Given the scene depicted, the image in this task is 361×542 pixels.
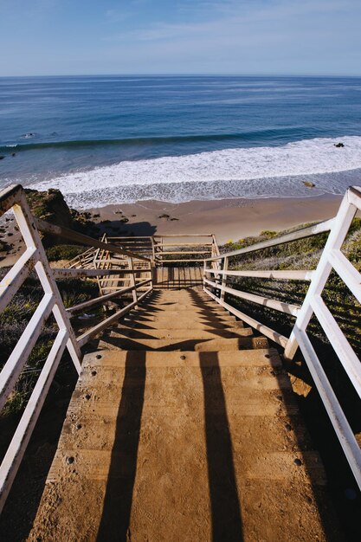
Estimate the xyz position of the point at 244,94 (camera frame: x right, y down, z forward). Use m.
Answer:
(17.88, -49.16, 78.06)

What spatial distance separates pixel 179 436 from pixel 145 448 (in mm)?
232

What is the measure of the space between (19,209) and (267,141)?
125 ft

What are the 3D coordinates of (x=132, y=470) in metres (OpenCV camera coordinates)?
(-0.30, 1.22, 1.71)

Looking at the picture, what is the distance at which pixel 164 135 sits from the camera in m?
36.7

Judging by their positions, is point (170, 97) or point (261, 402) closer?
point (261, 402)

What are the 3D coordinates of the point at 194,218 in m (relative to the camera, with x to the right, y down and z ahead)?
(0.93, -3.50, 18.70)

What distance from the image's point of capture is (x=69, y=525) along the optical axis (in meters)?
1.49

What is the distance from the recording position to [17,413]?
9.02 ft

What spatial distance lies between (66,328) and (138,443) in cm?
97

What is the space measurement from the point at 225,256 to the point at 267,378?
2520 millimetres

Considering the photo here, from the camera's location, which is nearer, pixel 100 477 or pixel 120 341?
pixel 100 477

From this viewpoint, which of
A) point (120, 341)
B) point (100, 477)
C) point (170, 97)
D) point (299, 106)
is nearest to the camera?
point (100, 477)

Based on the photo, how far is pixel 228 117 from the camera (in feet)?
152

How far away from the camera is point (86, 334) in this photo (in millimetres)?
2570

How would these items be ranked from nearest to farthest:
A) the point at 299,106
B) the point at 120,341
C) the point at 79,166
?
the point at 120,341 → the point at 79,166 → the point at 299,106

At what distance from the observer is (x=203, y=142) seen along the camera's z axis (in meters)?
34.2

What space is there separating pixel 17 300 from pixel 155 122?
1763 inches

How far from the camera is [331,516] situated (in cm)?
149

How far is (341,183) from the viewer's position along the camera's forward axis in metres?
22.5

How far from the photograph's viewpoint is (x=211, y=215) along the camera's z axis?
18.9 metres

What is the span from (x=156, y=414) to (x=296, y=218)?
18309 millimetres

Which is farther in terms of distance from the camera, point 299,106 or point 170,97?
point 170,97
